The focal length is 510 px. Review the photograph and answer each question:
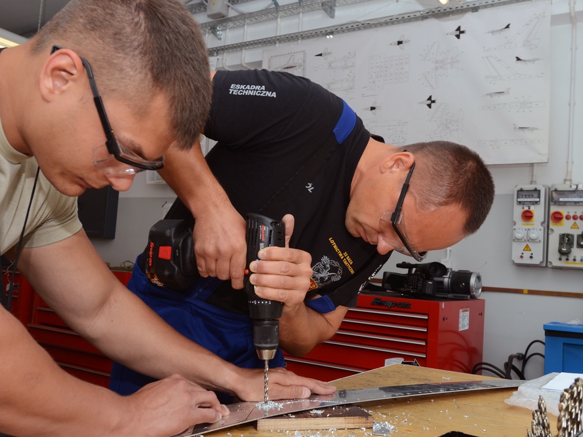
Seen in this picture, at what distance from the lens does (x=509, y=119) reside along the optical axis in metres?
3.20

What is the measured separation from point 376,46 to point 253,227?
2954 millimetres

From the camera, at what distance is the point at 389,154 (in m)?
1.47

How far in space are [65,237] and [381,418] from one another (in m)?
0.82

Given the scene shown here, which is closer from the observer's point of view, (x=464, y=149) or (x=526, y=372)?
(x=464, y=149)

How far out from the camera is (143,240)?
16.0 ft

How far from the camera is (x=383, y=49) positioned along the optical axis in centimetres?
374

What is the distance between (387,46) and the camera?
12.2 feet

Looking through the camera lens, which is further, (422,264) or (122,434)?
(422,264)

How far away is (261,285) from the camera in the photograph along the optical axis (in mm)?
1195

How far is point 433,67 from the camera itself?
3514mm

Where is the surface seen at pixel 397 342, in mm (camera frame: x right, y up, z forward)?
(550, -642, 2639)

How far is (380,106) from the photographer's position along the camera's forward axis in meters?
3.70

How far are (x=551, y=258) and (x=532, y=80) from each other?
1.10 meters

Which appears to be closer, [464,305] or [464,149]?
[464,149]

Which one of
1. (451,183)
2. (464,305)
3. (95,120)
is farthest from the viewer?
(464,305)

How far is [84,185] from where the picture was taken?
37.9 inches

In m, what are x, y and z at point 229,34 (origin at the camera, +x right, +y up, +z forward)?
(-0.56, 1.69, 4.70)

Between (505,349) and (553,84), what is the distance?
1.71 m

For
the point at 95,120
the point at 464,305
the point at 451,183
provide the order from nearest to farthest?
1. the point at 95,120
2. the point at 451,183
3. the point at 464,305

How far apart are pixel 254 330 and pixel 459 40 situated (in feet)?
9.58

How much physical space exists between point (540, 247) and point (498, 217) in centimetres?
33

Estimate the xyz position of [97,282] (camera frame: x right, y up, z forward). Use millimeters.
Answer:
(-458, -152, 1221)
